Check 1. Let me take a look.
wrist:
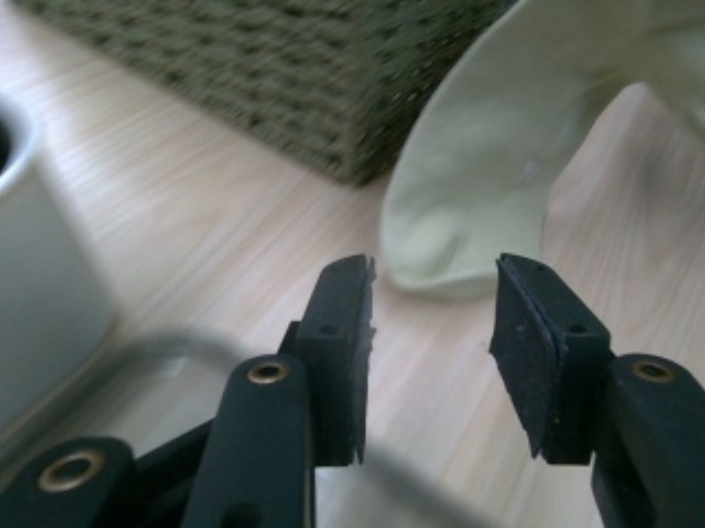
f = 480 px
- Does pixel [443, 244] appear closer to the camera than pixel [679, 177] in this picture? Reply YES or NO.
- YES.
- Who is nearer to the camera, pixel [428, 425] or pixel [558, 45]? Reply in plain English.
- Pixel [558, 45] sits closer.
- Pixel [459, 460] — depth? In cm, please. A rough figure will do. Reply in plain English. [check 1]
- The camera is 15cm from pixel [459, 460].
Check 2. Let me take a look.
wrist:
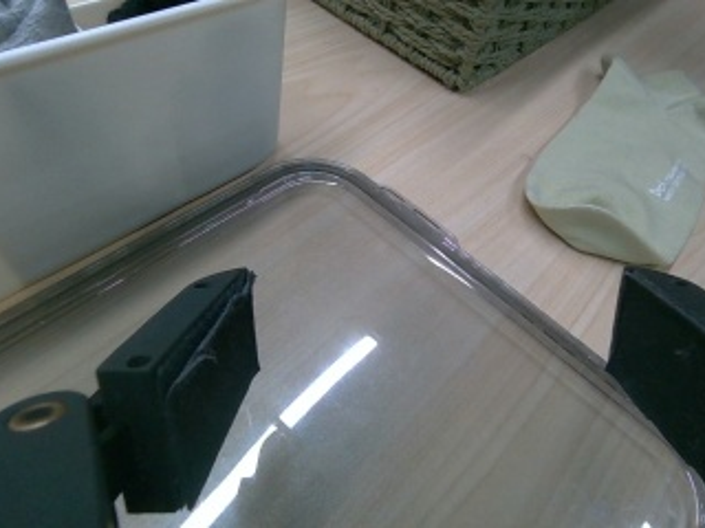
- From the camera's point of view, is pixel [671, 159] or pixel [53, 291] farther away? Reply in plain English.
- Pixel [671, 159] is further away.
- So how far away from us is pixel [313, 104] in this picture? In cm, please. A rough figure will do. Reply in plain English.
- Maybe 23cm.
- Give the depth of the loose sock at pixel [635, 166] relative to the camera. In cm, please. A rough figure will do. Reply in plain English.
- It's 23cm away.
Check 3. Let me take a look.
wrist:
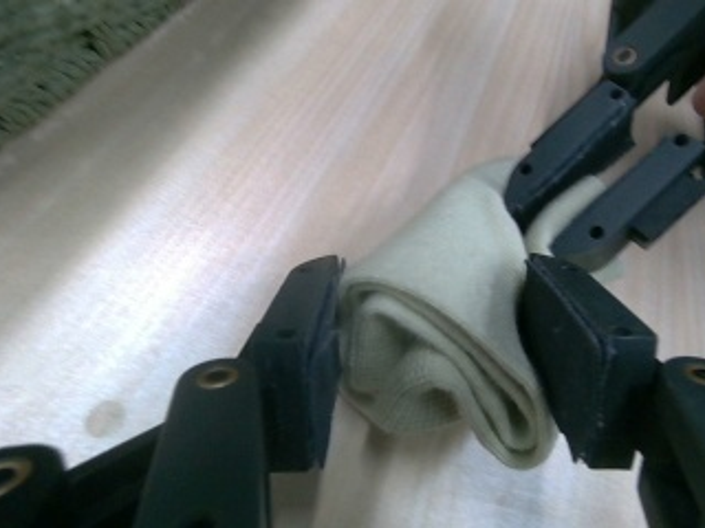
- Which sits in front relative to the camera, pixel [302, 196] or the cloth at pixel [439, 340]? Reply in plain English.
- It looks like the cloth at pixel [439, 340] is nearer.
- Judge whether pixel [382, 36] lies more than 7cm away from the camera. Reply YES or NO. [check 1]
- YES.
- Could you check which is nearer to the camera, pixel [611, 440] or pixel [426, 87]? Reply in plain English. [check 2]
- Pixel [611, 440], it seems.
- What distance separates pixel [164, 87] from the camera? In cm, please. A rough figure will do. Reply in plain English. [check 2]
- 14cm.
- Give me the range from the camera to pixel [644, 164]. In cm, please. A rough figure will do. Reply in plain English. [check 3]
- Close to 10cm.
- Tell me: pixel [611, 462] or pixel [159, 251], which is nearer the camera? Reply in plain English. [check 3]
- Pretty sure it's pixel [611, 462].
